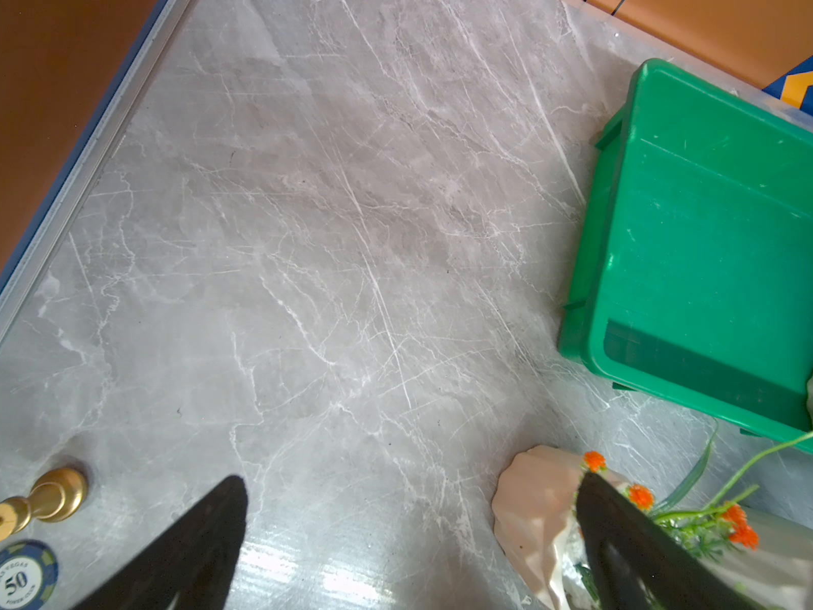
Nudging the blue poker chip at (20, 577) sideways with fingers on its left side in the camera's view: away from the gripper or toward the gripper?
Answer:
toward the gripper
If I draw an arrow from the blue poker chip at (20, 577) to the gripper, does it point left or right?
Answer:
right
